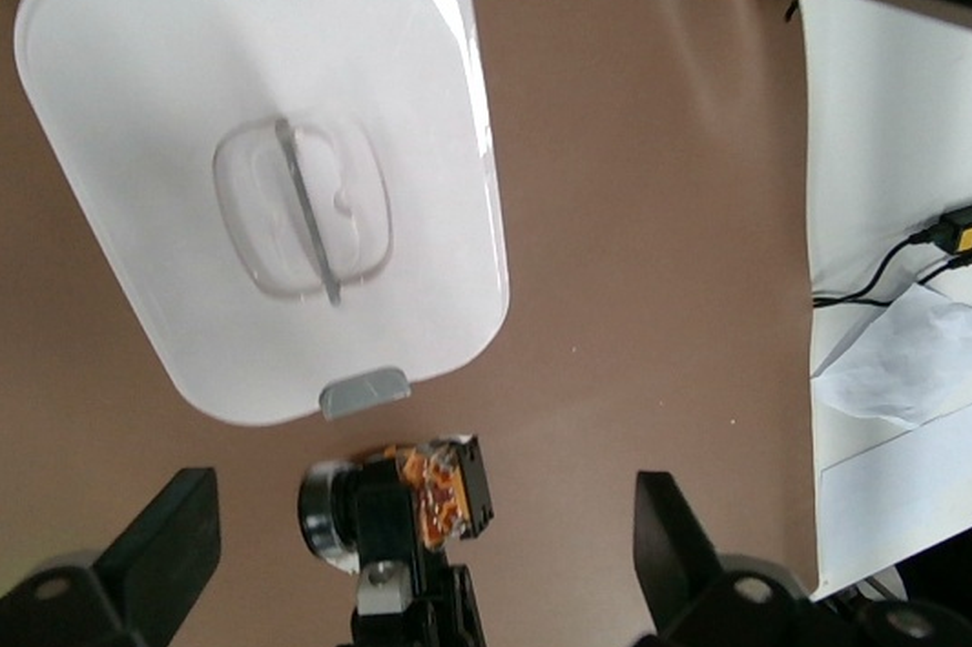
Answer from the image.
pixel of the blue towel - no blue towel in this image
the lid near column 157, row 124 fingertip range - 29.5 cm
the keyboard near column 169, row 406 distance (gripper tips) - not found
